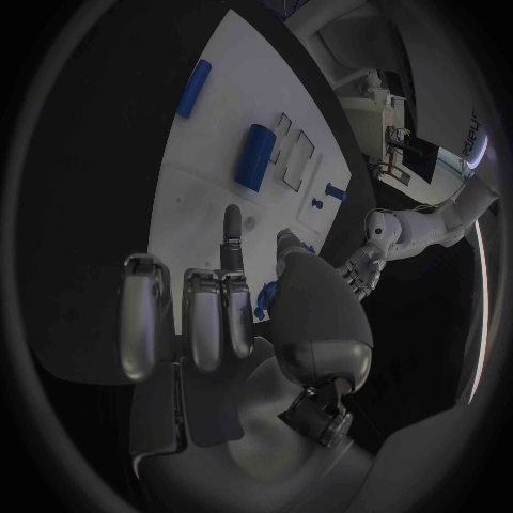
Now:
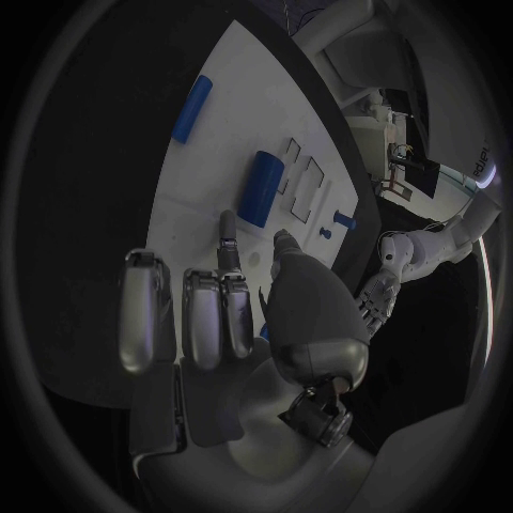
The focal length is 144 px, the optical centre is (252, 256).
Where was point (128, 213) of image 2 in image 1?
[136, 181]
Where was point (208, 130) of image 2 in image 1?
[208, 107]
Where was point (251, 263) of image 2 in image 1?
[247, 227]
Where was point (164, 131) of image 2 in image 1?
[168, 108]
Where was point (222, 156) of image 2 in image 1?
[221, 129]
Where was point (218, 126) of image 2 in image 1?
[217, 103]
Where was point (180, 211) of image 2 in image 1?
[183, 177]
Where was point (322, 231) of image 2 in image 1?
[314, 202]
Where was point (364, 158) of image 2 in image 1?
[362, 140]
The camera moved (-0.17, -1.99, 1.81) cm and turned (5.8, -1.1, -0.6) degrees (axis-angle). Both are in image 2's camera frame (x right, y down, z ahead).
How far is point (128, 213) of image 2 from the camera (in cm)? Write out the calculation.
Match in image 1: (136, 181)
Lens distortion: too large to triangulate
Estimated depth ~ 10.5 cm
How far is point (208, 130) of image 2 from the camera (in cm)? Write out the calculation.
Match in image 1: (208, 107)
Lens distortion: too large to triangulate
Estimated depth ~ 11.3 cm
